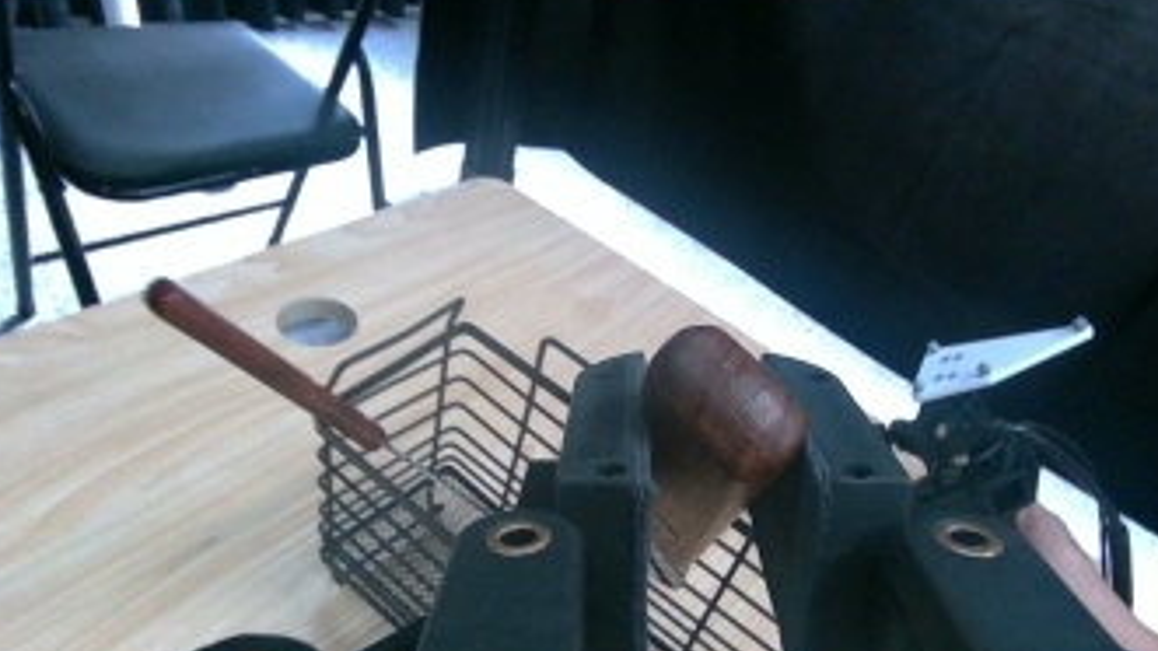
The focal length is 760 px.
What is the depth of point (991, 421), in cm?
39.6
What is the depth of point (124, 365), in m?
0.430
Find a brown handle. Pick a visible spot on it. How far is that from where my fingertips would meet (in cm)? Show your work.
Where the fingertips would meet: at (694, 446), depth ~ 11.4 cm
Brown handle: at (173, 302), depth ~ 22.0 cm
Forward = object depth - fingertip depth = 22.0 - 11.4 = 10.6 cm
Right of the fingertips ~ -14.3 cm
Down from the fingertips ~ -3.5 cm
Distance = sqrt(forward**2 + right**2 + down**2) = sqrt(10.6**2 + (-14.3)**2 + (-3.5)**2) = 18.1 cm
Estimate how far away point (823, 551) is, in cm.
7.8
